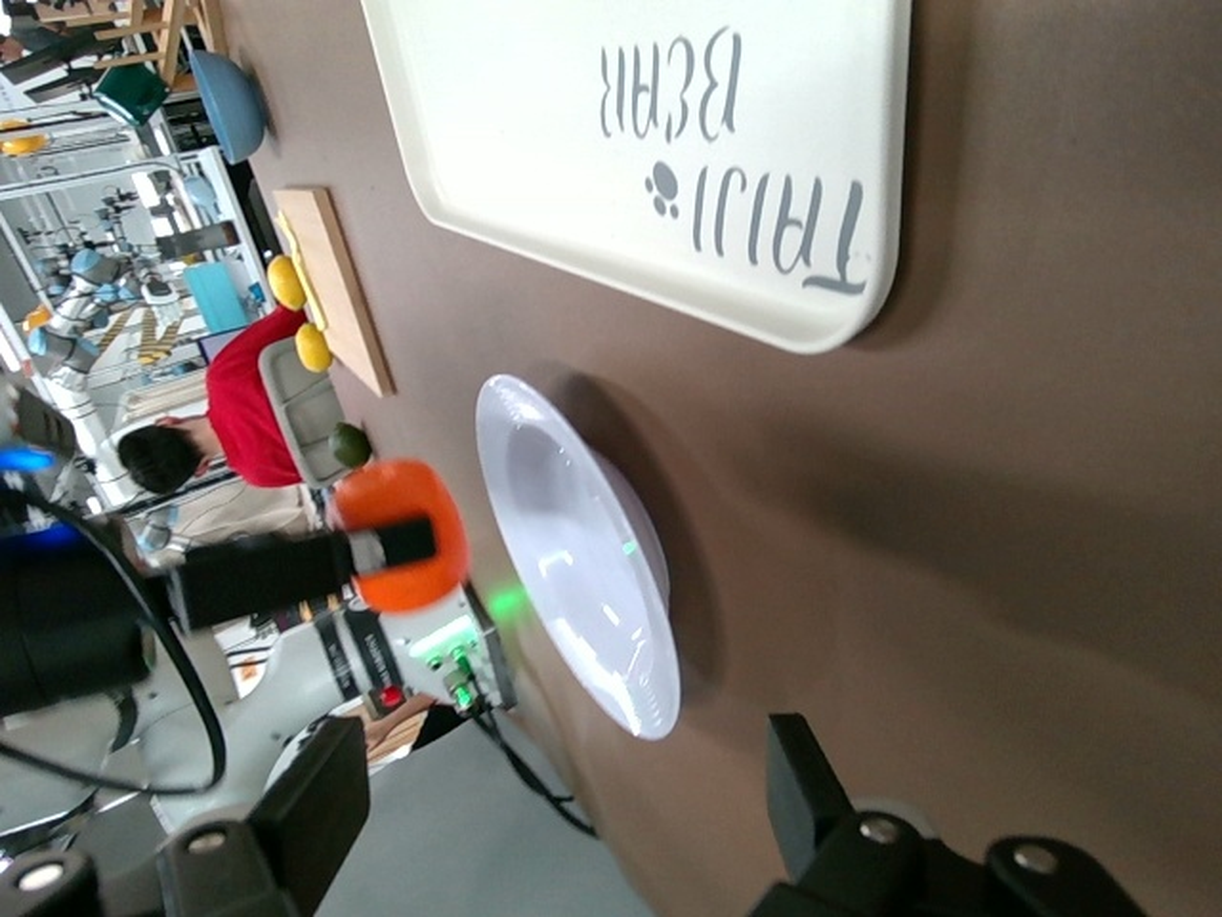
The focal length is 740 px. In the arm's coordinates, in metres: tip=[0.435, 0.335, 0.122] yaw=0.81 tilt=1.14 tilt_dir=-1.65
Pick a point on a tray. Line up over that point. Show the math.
Tray: pixel (694, 153)
Spot straight below the gripper: (940, 521)
Error right in the image ≈ -0.119 m
Error up in the image ≈ 0.069 m
Image right, in the arm's axes = (cos(yaw), sin(yaw)) = (cos(0.81), sin(0.81)) = (0.689, 0.724)
Image up, in the arm's axes = (-sin(yaw), cos(yaw)) = (-0.724, 0.689)
Move = error right · image right + error up · image up = -0.119 · (0.689, 0.724) + 0.069 · (-0.724, 0.689) = (-0.132, -0.039) m
Goal = tip + move = (0.435, 0.335) + (-0.132, -0.039) = (0.303, 0.296) m
Length of the move = √((-0.132)² + (-0.039)²) = 0.138 m
Lined up to begin with (within 0.02 m)? 0.138 ≥ 0.02, so no
